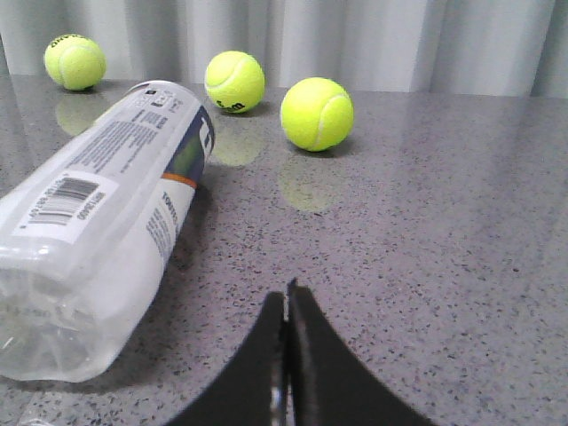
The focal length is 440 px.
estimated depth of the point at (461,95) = 0.624 m
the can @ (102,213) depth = 0.172 m
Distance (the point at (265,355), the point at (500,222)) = 0.273 m
